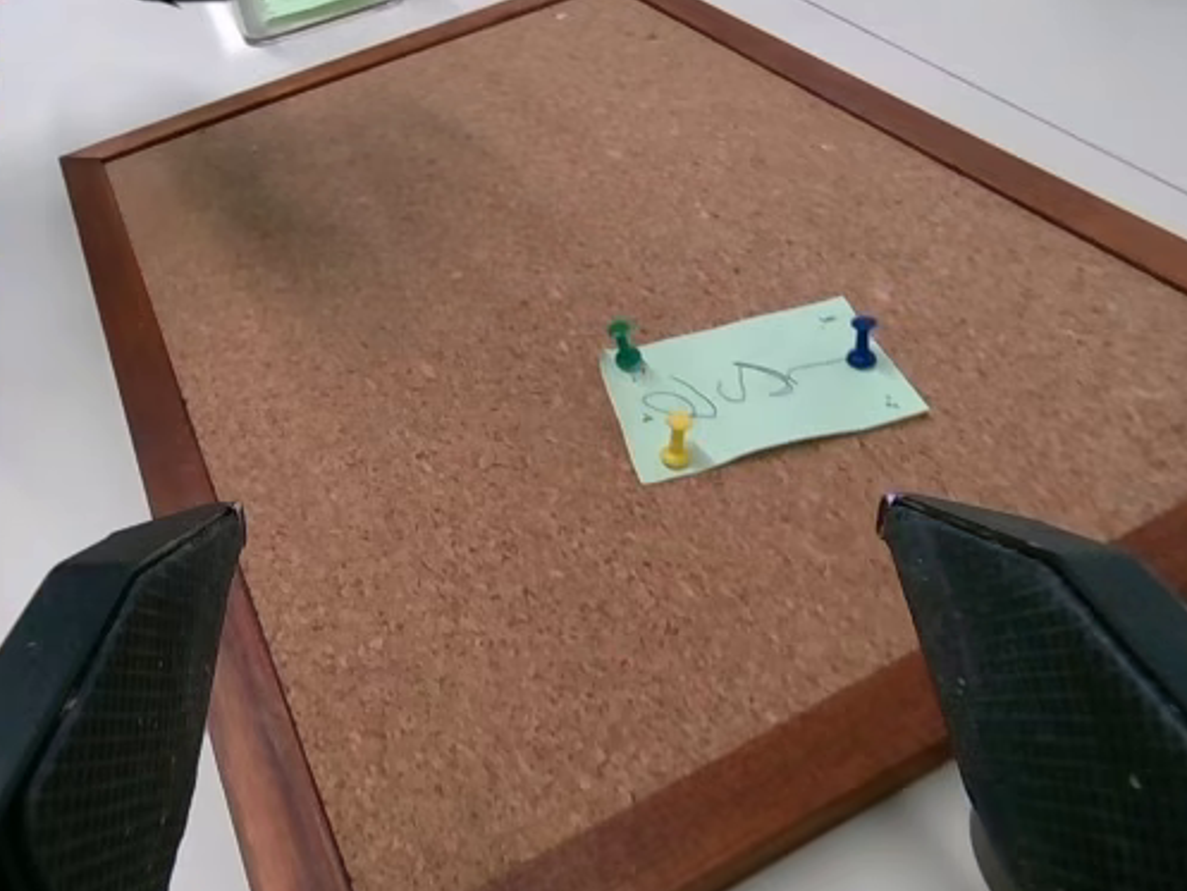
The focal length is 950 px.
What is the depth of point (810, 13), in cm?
42.5
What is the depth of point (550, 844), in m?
0.176
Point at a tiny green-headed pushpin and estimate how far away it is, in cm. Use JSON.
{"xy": [629, 359], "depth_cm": 26.0}
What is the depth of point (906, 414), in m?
0.235
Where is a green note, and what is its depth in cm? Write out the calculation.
Pixel: (765, 383)
Opposite edges: (619, 418), (887, 358)
Apparent size = √((887 − 619)² + (418 − 358)²) = 275 px
Actual size ≈ 7.3 cm
Depth = focal length × actual size ÷ apparent size = 950 × 7.3 ÷ 275 = 25.2 cm
